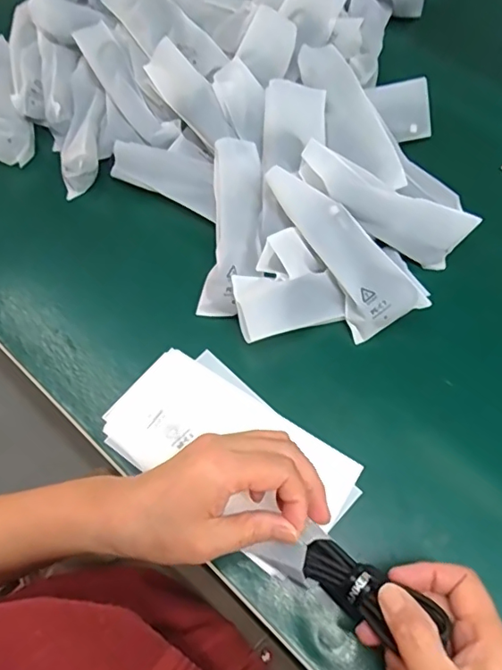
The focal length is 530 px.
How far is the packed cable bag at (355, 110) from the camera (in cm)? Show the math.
Opposite edges: (322, 46), (393, 189)
True size ≈ 13.9 cm
Size in pixels = √((393 − 322)² + (189 − 46)²) = 160 px
Distance = focal length × true size / size in pixels = 530 × 13.9 / 160 = 46.0 cm
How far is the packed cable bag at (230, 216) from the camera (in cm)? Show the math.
Opposite edges: (243, 140), (223, 316)
True size ≈ 14.9 cm
Size in pixels = √((243 − 223)² + (316 − 140)²) = 177 px
Distance = focal length × true size / size in pixels = 530 × 14.9 / 177 = 44.6 cm
